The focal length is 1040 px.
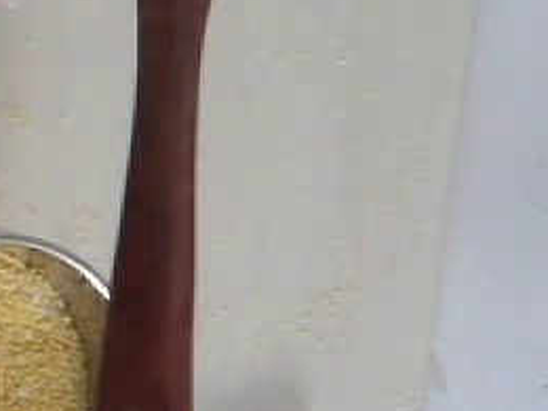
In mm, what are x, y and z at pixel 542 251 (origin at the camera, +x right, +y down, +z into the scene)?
(140, 25, 573)

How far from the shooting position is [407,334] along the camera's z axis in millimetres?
592

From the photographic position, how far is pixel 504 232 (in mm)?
586

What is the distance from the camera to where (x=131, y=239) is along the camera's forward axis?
10.9 cm

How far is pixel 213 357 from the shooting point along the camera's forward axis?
0.455 metres

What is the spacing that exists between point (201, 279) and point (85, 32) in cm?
12.6

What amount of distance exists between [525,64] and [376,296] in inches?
5.62

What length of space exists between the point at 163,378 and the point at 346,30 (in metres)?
0.400

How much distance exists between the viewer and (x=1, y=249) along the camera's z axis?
0.945ft

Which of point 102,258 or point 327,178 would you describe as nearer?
point 102,258

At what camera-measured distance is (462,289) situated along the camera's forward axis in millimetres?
607

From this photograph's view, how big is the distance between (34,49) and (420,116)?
26.5cm

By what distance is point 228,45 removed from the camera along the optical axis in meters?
0.425

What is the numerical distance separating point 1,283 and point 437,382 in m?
0.384

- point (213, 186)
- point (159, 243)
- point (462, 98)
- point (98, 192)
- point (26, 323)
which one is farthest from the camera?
point (462, 98)

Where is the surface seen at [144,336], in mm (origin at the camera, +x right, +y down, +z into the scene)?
(-13, 13, 105)

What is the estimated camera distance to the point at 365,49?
0.504m

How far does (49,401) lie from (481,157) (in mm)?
343

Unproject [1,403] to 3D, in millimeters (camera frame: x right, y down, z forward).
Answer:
(-82, 60, 305)

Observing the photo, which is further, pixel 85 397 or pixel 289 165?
pixel 289 165

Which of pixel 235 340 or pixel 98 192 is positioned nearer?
pixel 98 192

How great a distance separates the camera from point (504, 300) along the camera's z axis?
0.591m

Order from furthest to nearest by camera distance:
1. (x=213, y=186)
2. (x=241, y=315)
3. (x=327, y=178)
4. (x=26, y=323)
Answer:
(x=327, y=178)
(x=241, y=315)
(x=213, y=186)
(x=26, y=323)
